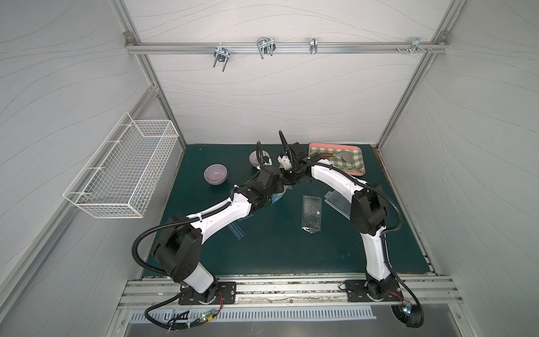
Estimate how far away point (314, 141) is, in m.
1.239
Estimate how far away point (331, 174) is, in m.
0.636
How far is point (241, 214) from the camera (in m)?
0.580
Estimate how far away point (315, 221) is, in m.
0.935
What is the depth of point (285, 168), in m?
0.856
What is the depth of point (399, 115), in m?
1.077
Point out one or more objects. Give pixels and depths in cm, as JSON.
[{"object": "plain lilac bowl", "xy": [216, 174], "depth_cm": 107.5}, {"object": "wooden handled metal scraper", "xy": [347, 156], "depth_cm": 117.5}]
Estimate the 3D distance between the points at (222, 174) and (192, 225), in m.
0.616
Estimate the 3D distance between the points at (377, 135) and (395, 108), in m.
0.189
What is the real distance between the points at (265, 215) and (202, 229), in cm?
51.1
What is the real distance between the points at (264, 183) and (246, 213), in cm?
11.3
